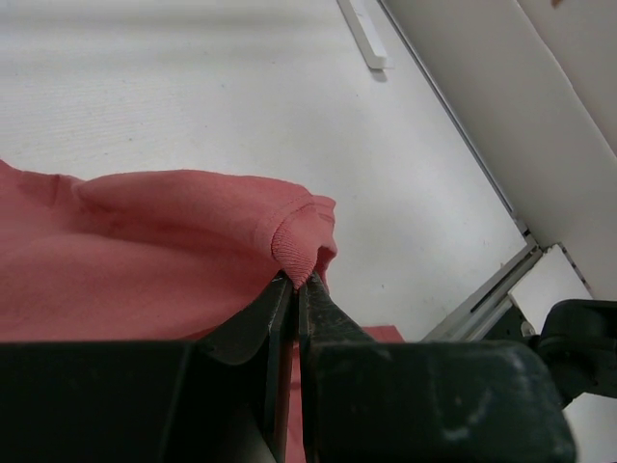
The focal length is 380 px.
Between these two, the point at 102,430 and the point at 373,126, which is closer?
the point at 102,430

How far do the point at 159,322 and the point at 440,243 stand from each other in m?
0.371

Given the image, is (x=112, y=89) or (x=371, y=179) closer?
(x=112, y=89)

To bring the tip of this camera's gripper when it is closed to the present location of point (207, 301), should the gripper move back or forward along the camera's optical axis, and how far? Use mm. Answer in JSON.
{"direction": "forward", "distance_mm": 86}

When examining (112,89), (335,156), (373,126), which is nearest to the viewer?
(112,89)

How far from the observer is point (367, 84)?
0.538 meters

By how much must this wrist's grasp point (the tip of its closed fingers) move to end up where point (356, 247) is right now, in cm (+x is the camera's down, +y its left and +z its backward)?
(-0.5, -5.5, -26.8)

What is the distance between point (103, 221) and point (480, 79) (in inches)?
24.20

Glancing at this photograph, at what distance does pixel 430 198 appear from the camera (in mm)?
514

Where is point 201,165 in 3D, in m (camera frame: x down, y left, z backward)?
(-0.068, 0.105, -0.359)

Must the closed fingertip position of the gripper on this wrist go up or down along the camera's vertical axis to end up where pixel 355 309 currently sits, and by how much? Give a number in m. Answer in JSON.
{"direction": "down", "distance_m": 0.058}

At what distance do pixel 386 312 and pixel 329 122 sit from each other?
239mm

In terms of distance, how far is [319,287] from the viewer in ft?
0.397

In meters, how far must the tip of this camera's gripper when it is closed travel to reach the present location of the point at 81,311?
0.152

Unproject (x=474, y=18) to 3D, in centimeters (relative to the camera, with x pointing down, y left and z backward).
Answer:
(-34.6, -26.0, -59.3)

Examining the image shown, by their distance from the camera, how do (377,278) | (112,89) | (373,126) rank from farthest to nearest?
(373,126) → (377,278) → (112,89)

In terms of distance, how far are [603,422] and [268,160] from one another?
569 millimetres

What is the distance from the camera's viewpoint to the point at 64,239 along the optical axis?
22.9 cm

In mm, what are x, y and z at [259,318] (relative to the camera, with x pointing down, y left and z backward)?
(20, 13, -94)

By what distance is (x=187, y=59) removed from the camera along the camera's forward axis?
39.6cm

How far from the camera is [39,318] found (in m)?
0.218

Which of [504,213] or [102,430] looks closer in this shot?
[102,430]

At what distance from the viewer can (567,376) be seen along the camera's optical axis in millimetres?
345

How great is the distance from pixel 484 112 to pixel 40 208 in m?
0.640

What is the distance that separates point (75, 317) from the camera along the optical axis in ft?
0.727

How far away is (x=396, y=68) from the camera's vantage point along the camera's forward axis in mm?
590

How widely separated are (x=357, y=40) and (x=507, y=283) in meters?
0.416
